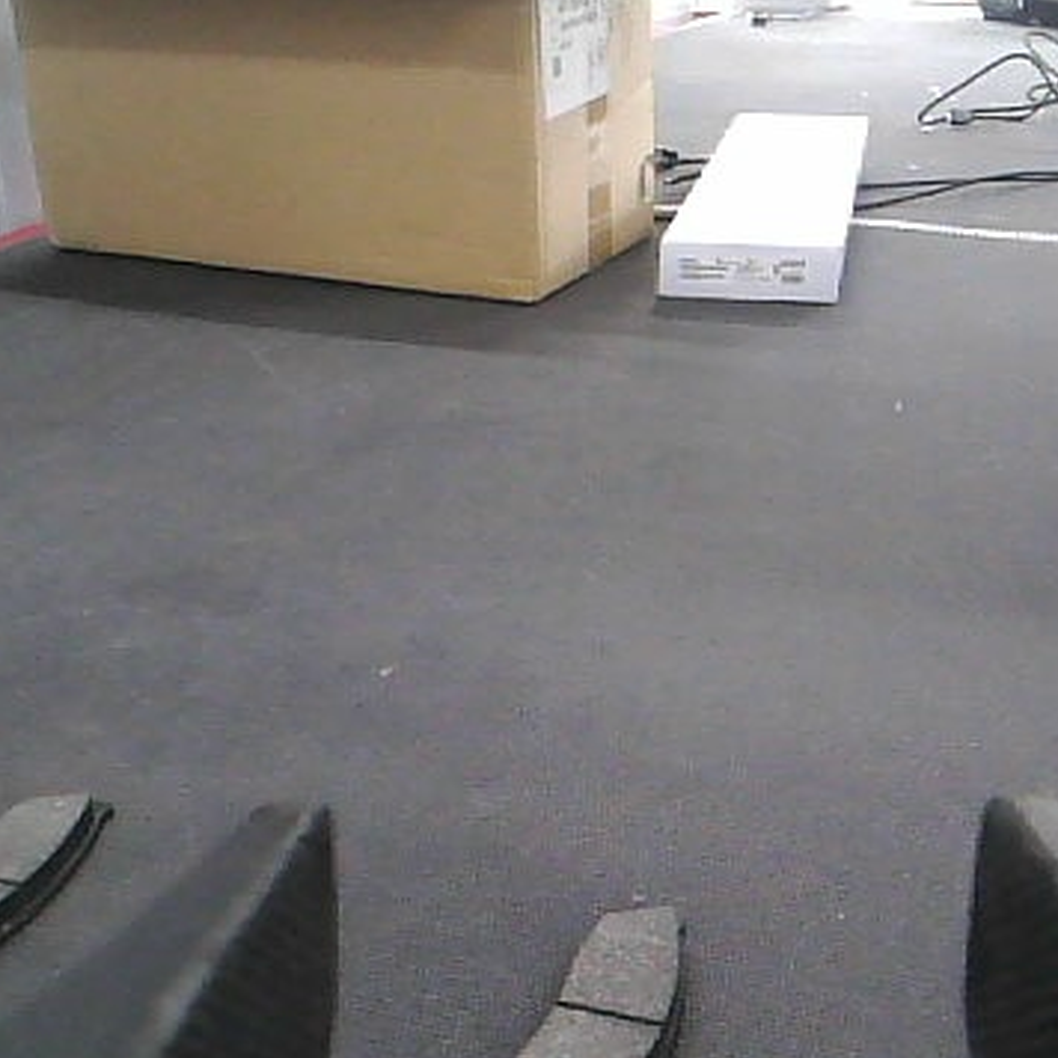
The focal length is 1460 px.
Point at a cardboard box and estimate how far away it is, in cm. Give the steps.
Position in the image: (352, 114)
Edge pixels: (31, 109), (652, 131)
Size in the image = sqrt((652 - 31)^2 + (131 - 109)^2) = 621 px
True size: about 50.9 cm
Distance = focal length * true size / size in the image = 1460 * 50.9 / 621 = 119.7 cm
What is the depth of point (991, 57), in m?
2.511
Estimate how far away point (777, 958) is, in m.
0.462
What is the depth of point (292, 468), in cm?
82.9
